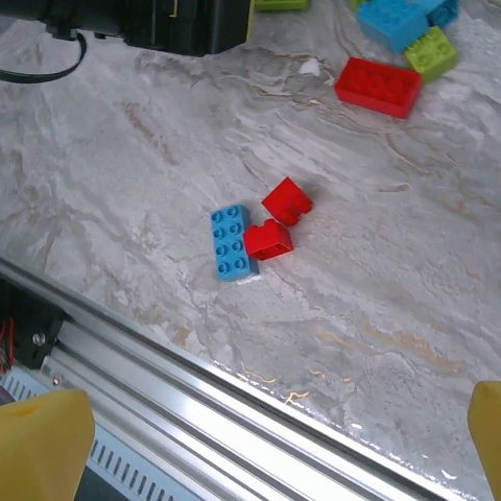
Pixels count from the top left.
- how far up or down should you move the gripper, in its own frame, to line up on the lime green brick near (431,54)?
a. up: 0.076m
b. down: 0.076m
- a
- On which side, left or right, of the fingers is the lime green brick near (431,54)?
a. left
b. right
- b
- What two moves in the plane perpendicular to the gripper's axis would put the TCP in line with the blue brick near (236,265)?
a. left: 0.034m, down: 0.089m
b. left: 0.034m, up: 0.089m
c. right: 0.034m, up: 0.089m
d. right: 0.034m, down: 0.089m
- a
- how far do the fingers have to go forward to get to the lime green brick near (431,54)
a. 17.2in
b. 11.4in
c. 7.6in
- b
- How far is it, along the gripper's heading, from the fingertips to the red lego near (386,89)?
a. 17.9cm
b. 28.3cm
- b
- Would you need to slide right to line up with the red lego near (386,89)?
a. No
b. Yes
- b
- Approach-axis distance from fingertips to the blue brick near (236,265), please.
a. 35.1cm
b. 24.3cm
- b
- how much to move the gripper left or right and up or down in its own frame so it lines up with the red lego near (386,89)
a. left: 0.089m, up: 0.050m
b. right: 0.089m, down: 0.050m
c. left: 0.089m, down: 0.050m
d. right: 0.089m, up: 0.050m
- d
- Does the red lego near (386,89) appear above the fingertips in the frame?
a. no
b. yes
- b
